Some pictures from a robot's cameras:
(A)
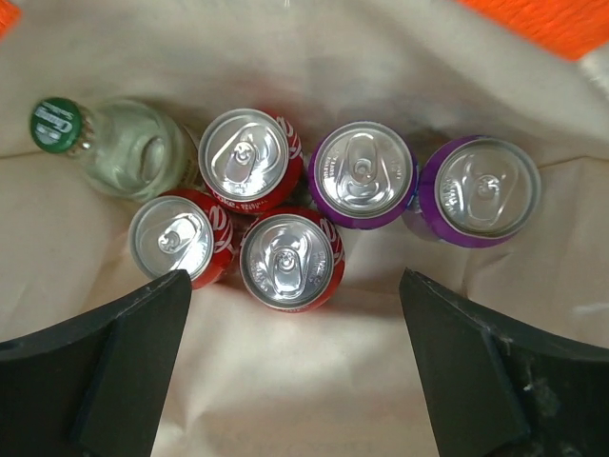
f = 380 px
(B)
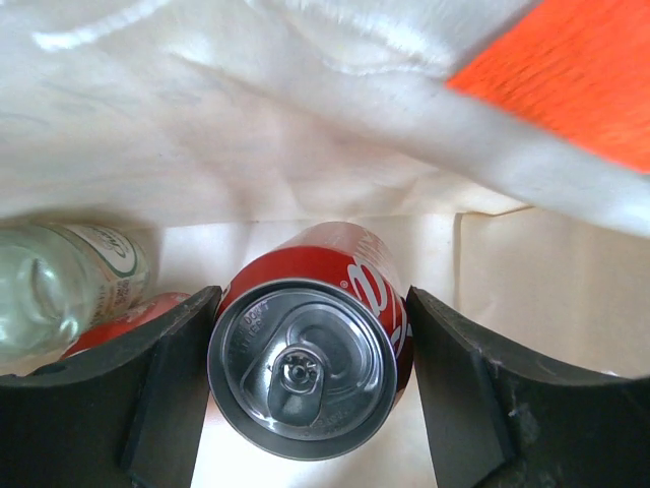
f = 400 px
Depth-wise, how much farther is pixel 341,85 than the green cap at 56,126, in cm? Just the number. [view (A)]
3.7
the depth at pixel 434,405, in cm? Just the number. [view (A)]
11.3
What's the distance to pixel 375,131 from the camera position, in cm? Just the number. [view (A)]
20.4
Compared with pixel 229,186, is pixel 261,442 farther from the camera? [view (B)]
No.
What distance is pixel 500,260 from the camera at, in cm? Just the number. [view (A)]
27.5
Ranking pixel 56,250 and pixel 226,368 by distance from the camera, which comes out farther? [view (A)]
pixel 226,368
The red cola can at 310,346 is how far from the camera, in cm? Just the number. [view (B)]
10.8
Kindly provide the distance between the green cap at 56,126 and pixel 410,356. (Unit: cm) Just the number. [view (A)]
24.4
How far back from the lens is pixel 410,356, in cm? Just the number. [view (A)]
25.1
